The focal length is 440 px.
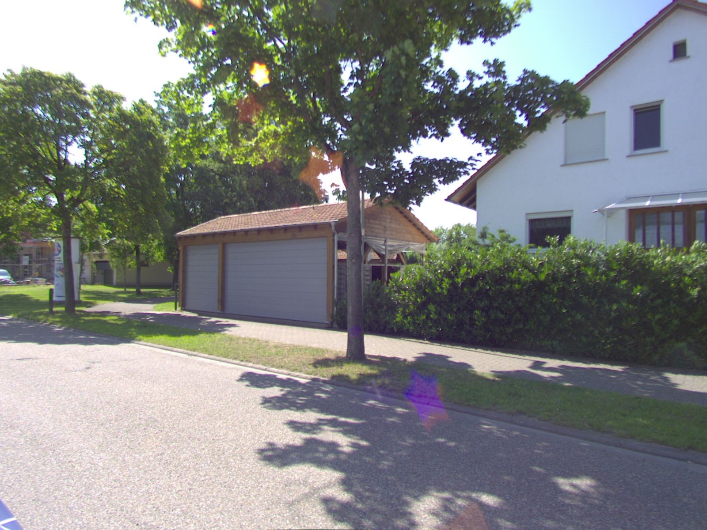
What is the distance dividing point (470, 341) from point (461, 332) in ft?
0.94

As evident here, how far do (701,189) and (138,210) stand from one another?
17505 millimetres

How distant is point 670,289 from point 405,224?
9.47 m

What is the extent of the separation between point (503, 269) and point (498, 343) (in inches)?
62.6

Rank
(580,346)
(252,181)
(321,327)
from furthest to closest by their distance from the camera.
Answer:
(252,181)
(321,327)
(580,346)

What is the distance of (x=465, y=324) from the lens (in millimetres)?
10283

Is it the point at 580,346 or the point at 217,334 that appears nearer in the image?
the point at 580,346

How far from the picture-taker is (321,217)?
14.2m

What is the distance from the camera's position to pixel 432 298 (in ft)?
35.5

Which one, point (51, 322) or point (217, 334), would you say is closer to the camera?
point (217, 334)

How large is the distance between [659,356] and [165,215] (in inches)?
658

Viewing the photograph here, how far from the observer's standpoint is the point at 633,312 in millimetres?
8351

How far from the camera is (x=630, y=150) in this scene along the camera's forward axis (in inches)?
497

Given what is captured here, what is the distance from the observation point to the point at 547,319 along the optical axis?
916 centimetres

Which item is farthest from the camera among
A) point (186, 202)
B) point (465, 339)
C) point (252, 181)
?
point (186, 202)

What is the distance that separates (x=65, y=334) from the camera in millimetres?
11528

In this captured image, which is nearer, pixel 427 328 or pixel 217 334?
pixel 427 328

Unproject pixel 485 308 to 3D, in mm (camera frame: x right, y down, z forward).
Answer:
(2876, 920, 9944)

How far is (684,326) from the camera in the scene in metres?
8.02

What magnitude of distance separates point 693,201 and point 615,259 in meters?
4.94

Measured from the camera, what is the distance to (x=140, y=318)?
15813 mm

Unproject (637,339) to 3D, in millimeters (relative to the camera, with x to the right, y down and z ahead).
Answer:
(5047, 1299, 8281)

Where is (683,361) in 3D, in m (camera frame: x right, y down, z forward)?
(5.61, 1.59, 7.98)
